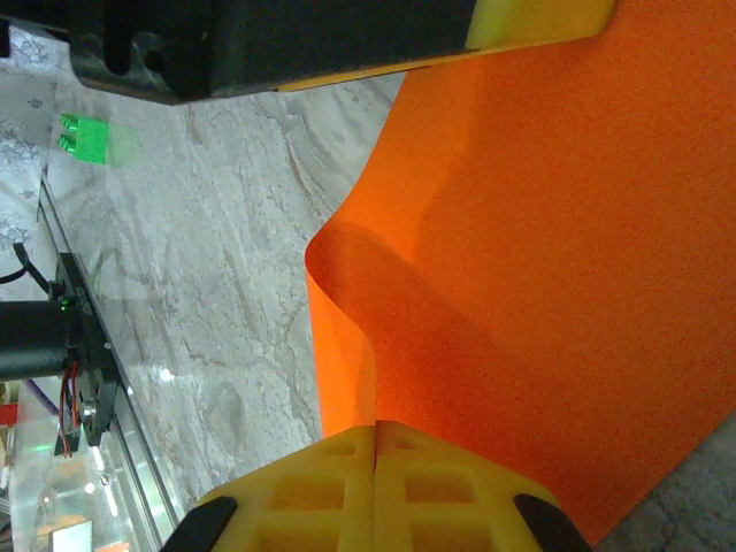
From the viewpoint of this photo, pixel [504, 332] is 3.8 inches away.
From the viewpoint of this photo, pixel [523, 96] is 3.6 inches away.
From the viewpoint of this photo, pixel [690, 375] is 2.8 inches away.
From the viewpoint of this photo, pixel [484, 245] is 3.9 inches away.
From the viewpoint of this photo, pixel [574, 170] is 3.3 inches away.
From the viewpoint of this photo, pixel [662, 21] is 2.9 inches away.
